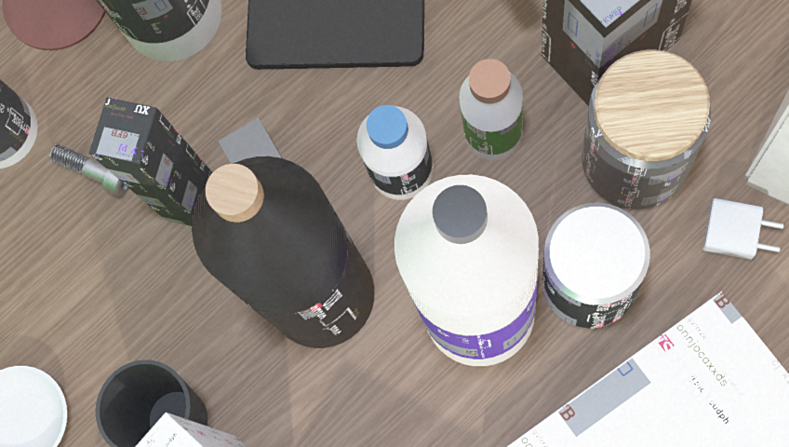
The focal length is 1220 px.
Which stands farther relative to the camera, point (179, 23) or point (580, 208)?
point (179, 23)

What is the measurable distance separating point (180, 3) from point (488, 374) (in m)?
0.38

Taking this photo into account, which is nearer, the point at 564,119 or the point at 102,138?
the point at 102,138

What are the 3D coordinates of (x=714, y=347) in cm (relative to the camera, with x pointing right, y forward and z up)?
(23.9, 91.0, -9.3)

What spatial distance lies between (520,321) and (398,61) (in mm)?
284

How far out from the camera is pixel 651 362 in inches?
35.92

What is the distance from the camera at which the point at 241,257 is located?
72.5cm

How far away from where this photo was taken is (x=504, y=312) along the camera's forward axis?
758 mm

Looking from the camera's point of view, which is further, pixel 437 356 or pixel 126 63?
pixel 126 63

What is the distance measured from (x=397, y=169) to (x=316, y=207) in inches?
7.19

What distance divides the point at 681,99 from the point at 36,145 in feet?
1.78

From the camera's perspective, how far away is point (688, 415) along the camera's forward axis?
90.0 centimetres

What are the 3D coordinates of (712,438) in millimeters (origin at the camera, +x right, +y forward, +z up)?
(233, 894, -158)

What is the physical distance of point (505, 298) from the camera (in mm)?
728

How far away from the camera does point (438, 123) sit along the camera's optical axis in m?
1.01

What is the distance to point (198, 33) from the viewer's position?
102.3 centimetres

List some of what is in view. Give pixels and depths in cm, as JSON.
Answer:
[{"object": "box", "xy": [150, 158], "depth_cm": 84.4}]

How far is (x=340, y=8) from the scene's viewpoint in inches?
40.71
